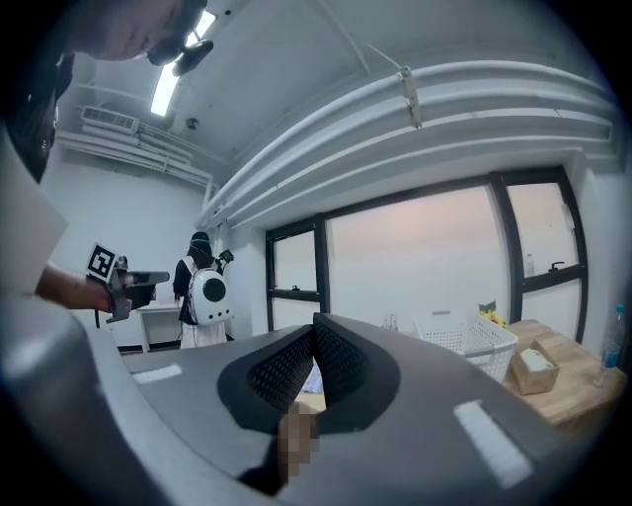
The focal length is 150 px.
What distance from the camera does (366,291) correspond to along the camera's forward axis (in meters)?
1.305

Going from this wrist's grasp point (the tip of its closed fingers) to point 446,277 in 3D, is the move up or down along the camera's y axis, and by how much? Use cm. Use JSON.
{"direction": "down", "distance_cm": 14.4}

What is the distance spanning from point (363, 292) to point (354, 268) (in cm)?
24.2

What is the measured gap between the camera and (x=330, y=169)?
3.862ft

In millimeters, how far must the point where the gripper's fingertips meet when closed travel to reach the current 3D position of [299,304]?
1737

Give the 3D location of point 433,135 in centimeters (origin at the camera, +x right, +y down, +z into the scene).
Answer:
(82.4, -80.8, 71.4)

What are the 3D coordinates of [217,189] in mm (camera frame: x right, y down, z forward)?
(-1678, -1086, 2209)

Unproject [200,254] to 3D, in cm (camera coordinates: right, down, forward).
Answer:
(-100.6, 2.3, 113.4)

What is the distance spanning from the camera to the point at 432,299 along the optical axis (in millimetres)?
975

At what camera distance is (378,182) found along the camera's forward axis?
3.290ft

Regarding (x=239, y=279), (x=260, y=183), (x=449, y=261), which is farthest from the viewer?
(x=239, y=279)

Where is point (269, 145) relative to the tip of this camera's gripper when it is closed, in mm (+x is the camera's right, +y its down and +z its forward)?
(-315, -804, 795)

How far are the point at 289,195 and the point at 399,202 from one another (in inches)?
42.84

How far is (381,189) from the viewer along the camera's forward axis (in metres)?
1.103

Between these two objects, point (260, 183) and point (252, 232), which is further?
point (252, 232)

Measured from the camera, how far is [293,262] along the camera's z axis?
1.864 m

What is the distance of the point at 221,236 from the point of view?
2191 mm

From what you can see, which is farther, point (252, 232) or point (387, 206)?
point (252, 232)

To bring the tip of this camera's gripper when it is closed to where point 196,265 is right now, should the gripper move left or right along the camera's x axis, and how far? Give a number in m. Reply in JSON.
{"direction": "left", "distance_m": 1.000}

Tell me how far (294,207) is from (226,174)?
1.831 meters

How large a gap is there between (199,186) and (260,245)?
5.817 feet

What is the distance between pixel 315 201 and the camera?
1.316 metres

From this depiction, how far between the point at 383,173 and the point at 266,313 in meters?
2.101

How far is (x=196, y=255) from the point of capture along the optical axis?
3.650 feet

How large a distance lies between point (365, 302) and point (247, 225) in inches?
71.29

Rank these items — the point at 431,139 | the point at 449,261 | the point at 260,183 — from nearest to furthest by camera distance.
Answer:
1. the point at 431,139
2. the point at 449,261
3. the point at 260,183

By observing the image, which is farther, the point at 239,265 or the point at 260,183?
the point at 239,265
